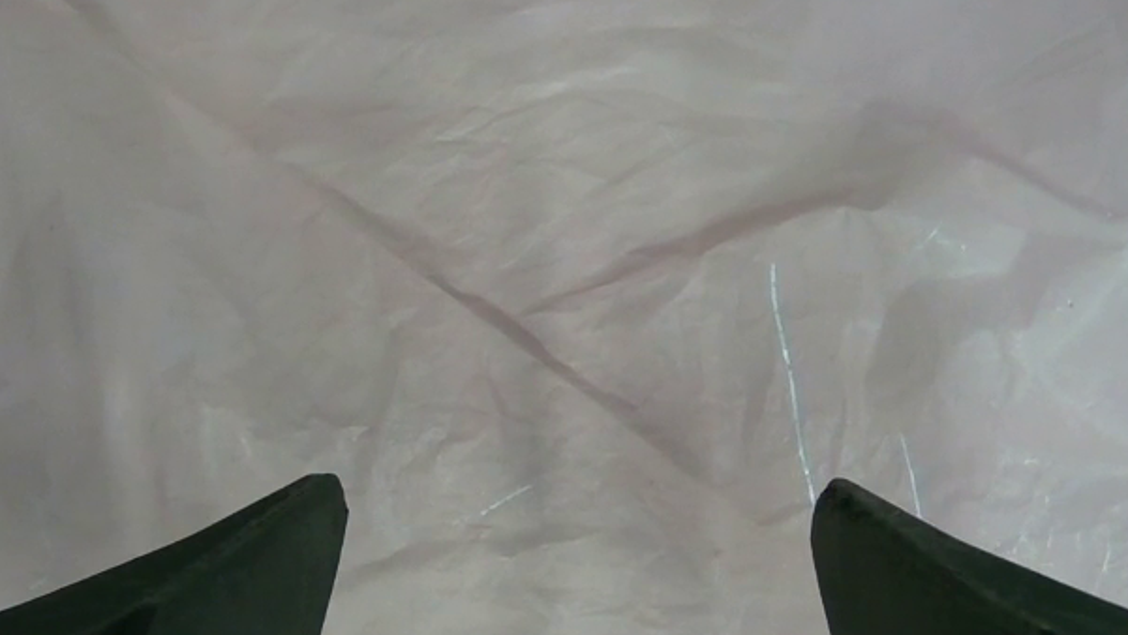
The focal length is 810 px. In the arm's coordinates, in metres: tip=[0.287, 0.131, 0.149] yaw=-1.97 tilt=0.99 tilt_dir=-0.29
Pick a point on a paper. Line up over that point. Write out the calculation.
Paper: pixel (594, 237)
Where the gripper would land: (643, 492)
Error right in the image: about -0.016 m
Error up in the image: about 0.090 m
Image right, in the arm's axes = (cos(yaw), sin(yaw)) = (cos(-1.97), sin(-1.97)) = (-0.389, -0.921)
Image up, in the arm's axes = (-sin(yaw), cos(yaw)) = (0.921, -0.389)
Move = error right * image right + error up * image up = -0.016 * (-0.389, -0.921) + 0.090 * (0.921, -0.389) = (0.089, -0.020) m
New position = tip + move = (0.287, 0.131) + (0.089, -0.020) = (0.376, 0.111) m
Distance to move = sqrt(0.089^2 + (-0.020)^2) = 0.091 m
Lined up before the move (within 0.02 m)? 0.091 >= 0.02, so no
